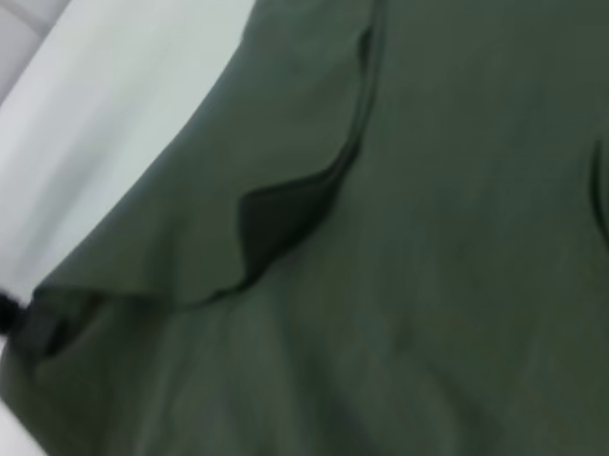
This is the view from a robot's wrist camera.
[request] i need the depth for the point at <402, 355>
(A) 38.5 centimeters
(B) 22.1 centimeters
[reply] A
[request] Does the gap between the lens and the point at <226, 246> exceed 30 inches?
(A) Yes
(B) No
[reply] B
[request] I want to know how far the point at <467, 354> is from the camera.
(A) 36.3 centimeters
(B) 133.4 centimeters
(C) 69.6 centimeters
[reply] A
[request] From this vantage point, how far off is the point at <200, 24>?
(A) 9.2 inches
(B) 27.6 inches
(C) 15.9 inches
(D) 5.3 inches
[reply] B
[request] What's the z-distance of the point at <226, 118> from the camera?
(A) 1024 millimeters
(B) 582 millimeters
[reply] B
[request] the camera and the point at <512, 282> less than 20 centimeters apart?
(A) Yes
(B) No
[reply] B
